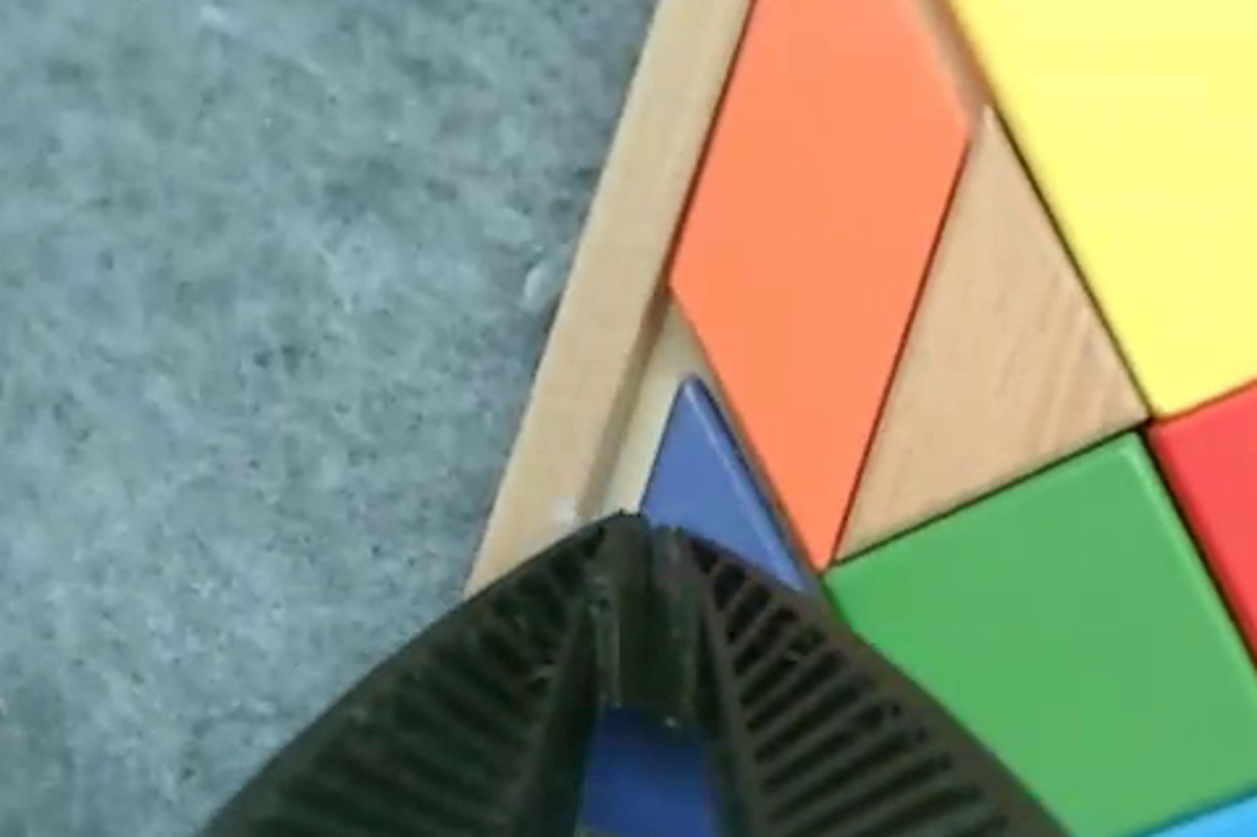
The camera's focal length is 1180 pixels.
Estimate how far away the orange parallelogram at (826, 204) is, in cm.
12.5
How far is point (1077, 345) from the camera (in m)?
0.12
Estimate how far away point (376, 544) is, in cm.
14.4
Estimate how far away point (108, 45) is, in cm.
15.3
